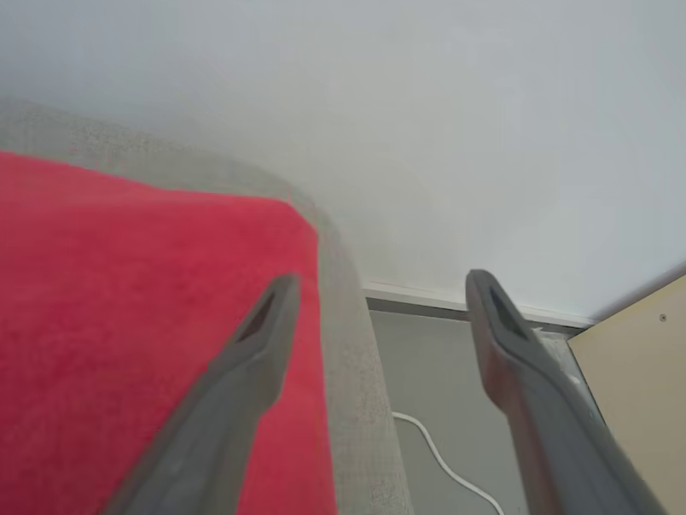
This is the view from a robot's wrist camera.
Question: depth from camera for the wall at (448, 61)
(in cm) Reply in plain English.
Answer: Measured from the camera, the wall at (448, 61) is 36.2 cm away.

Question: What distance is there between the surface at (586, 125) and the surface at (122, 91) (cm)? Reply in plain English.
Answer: Between the surface at (586, 125) and the surface at (122, 91), the distance is 43.3 cm.

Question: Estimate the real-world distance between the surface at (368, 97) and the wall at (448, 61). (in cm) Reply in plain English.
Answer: Between the surface at (368, 97) and the wall at (448, 61), the distance is 7.6 cm.

